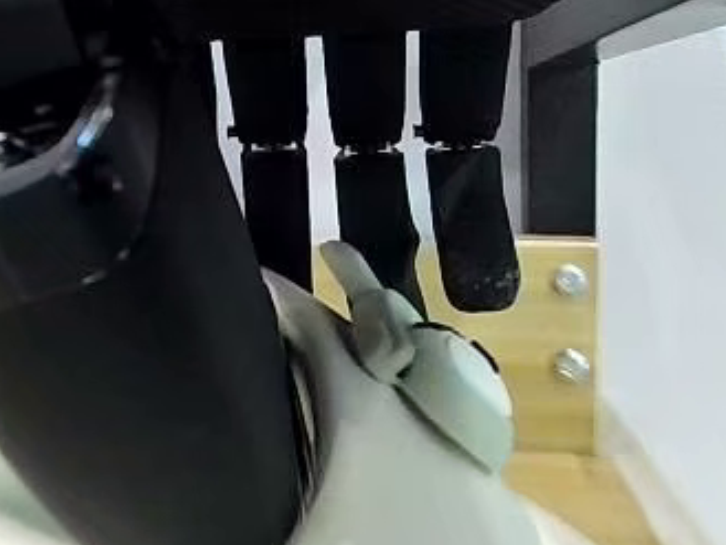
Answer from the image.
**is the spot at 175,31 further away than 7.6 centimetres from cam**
Nope

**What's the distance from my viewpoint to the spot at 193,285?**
6.3 centimetres

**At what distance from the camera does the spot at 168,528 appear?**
7.5 centimetres

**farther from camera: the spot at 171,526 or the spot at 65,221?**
The spot at 171,526

